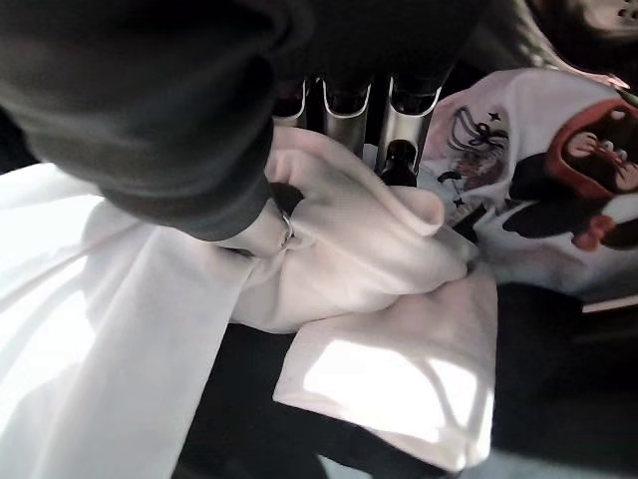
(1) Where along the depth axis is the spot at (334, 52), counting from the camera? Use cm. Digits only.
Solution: 6.5
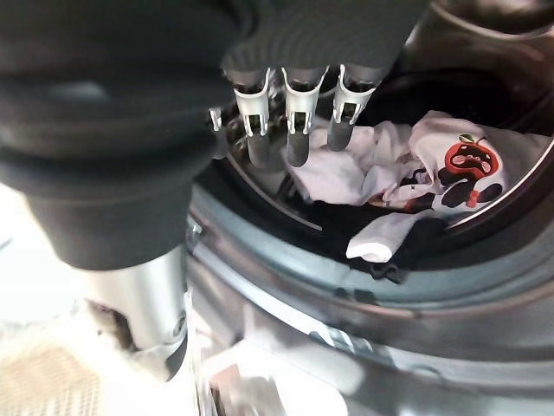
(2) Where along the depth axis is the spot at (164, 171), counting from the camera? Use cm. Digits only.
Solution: 5.7
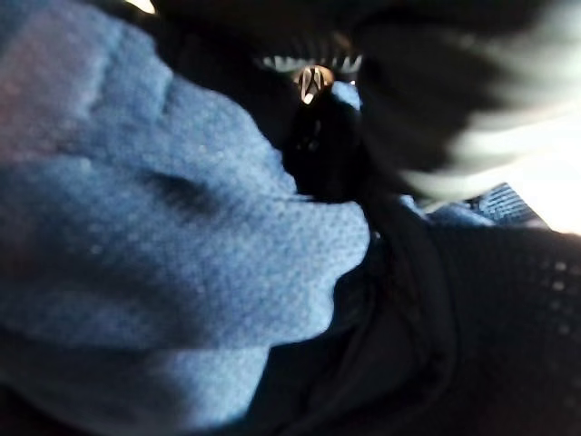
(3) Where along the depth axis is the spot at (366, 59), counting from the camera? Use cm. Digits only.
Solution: 6.6
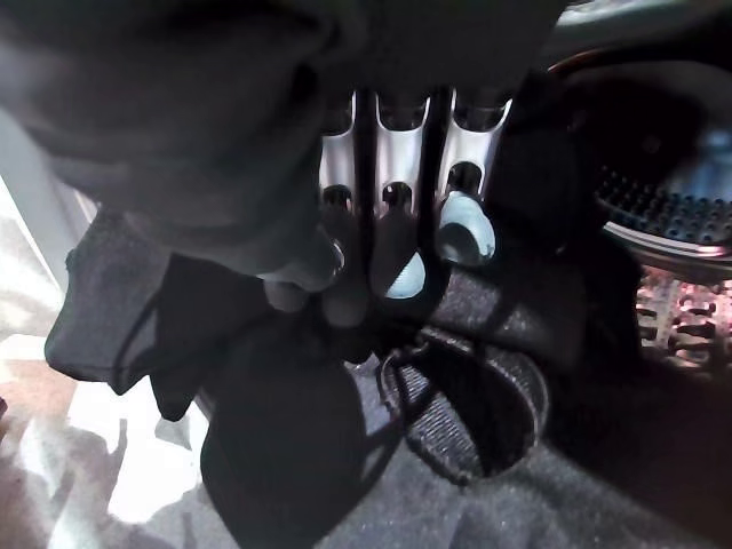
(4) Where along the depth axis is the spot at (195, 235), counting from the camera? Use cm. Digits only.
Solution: 6.5
